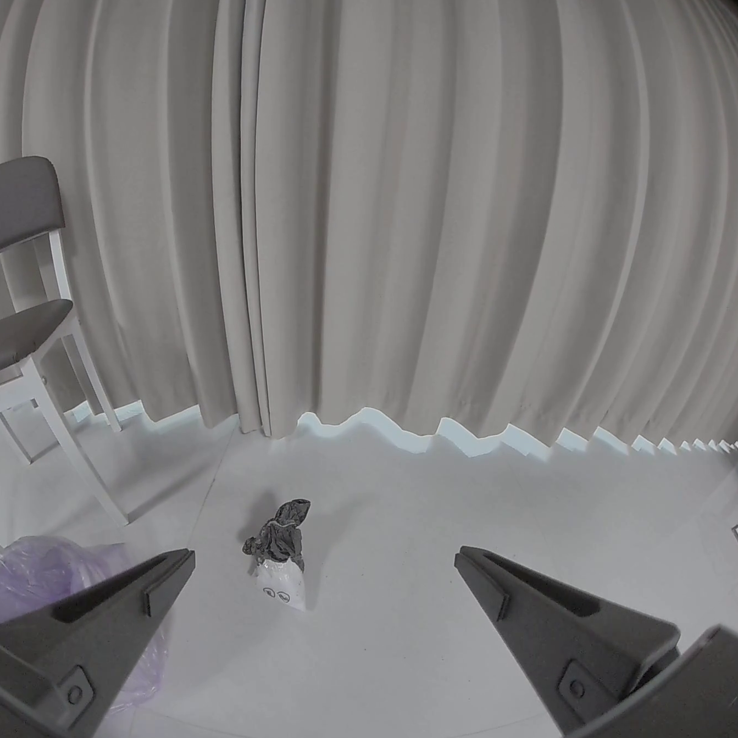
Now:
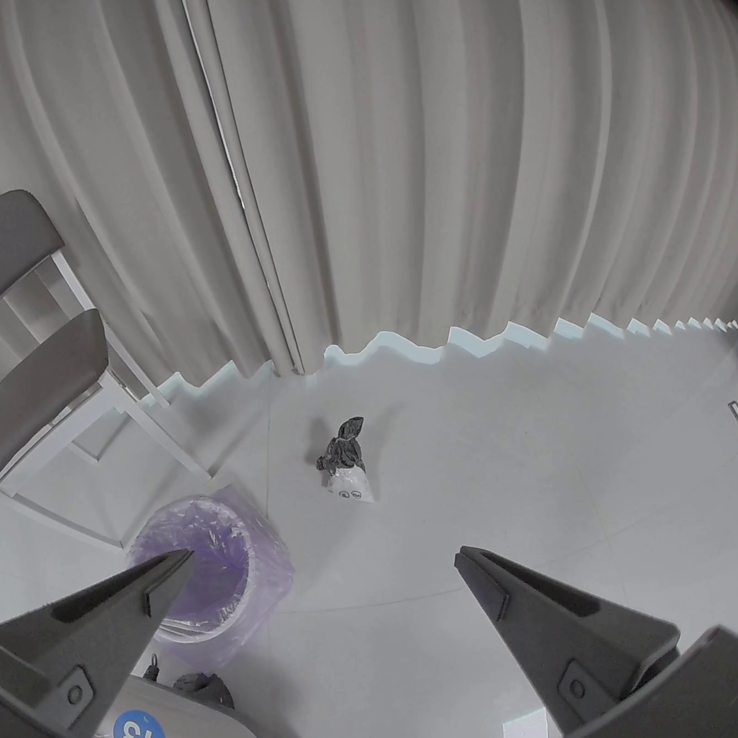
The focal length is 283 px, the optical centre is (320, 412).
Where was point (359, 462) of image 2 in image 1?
[295, 557]
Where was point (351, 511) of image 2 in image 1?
[272, 614]
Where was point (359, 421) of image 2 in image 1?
[304, 505]
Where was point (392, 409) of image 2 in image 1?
[357, 500]
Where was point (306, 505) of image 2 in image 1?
[222, 592]
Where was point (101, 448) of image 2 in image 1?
[38, 451]
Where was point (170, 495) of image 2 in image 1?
[80, 528]
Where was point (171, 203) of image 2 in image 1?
[170, 212]
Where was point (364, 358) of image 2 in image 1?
[341, 433]
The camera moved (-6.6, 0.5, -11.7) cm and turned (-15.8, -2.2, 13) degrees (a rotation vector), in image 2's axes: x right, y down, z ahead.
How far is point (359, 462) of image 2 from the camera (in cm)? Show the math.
Match in image 1: (295, 557)
Lens distortion: too large to triangulate
Estimated depth: about 59.7 cm
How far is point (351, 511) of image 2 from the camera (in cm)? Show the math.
Match in image 1: (272, 614)
Lens distortion: too large to triangulate
Estimated depth: about 62.2 cm
